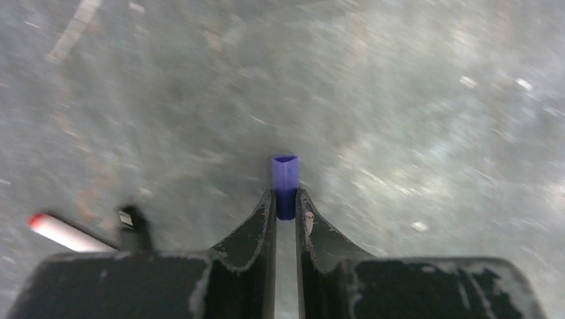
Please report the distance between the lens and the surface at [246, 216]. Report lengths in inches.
6.2 in

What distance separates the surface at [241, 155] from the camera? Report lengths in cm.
14.8 cm

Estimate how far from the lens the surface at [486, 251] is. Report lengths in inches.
5.9 in

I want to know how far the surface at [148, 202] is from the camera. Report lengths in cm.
16.1 cm

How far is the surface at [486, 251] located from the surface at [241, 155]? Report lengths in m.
0.134 m

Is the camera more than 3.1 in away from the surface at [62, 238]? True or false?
true

